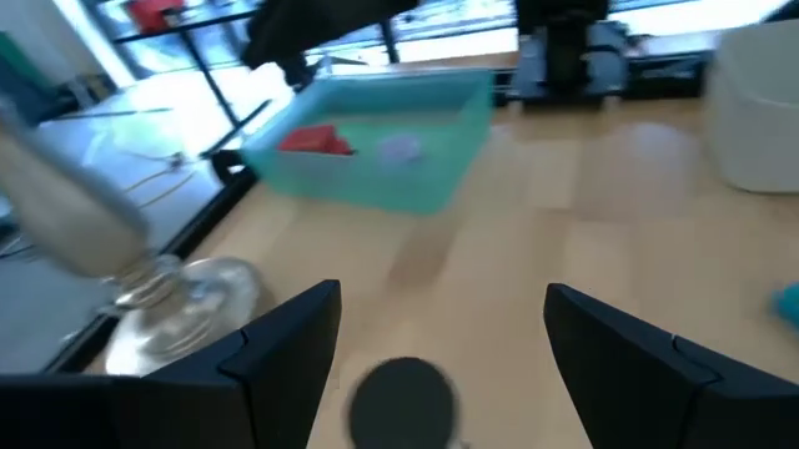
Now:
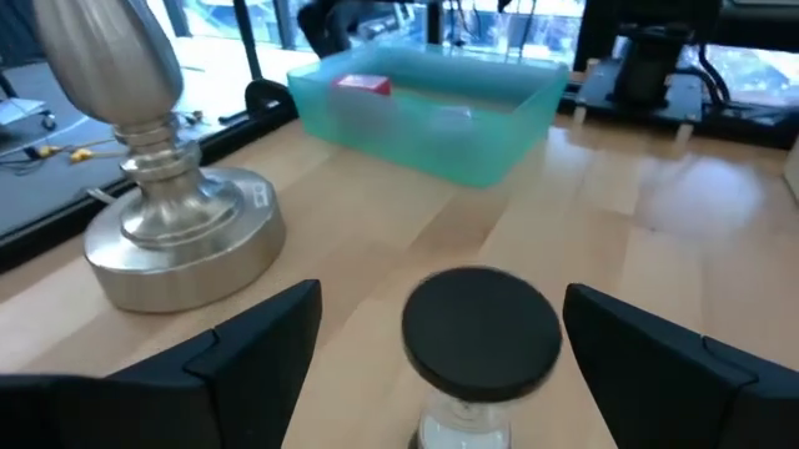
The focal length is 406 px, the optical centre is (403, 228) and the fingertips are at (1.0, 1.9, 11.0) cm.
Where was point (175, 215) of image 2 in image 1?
[179, 325]
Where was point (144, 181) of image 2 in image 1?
[144, 308]
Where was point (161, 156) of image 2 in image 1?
[152, 283]
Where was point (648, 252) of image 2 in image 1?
[585, 244]
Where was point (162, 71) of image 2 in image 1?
[126, 221]
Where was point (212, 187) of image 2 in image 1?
[201, 287]
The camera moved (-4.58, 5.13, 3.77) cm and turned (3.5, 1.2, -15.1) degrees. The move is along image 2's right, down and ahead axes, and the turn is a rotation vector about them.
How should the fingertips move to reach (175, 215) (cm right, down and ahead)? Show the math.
In image 1: (179, 325)
Lens distortion: small
Corrected for the turn = (179, 325) rotated by (-3.5, -1.2, 15.1) degrees = (144, 288)
Shift in y = 288 - 215 = 73 px
Pixels from centre = 288 - 228 = 60 px
Depth = (focal length × move down - pixels from centre × move ahead) / shift = (406 × 5.13 - 60 × 3.77) / 73 = (2082.78 - 226.2) / 73 = 1856.58 / 73 = 25.4 cm
Right of the camera ≈ -14.5 cm
Down from the camera ≈ -0.9 cm
From the fingertips = (right, down, depth) - fingertips = (-14.5, -0.9, 25.4) - (1.0, 1.9, 11.0) = (-15.5, -2.8, 14.4) cm
Between the fingers? no
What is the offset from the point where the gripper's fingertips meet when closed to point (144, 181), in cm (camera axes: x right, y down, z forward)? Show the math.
In image 1: (144, 308)
Lens distortion: small
Corrected for the turn = (144, 308) rotated by (-3.5, -1.2, 15.1) degrees = (114, 262)
Shift in y = 262 - 181 = 81 px
Pixels from centre = 262 - 228 = 34 px
Depth = (focal length × move down - pixels from centre × move ahead) / shift = (406 × 5.13 - 34 × 3.77) / 81 = (2082.78 - 128.18) / 81 = 1954.6 / 81 = 24.1 cm
Right of the camera ≈ -15.6 cm
Down from the camera ≈ -2.8 cm
From the fingertips = (right, down, depth) - fingertips = (-15.6, -2.8, 24.1) - (1.0, 1.9, 11.0) = (-16.6, -4.7, 13.1) cm
Between the fingers? no
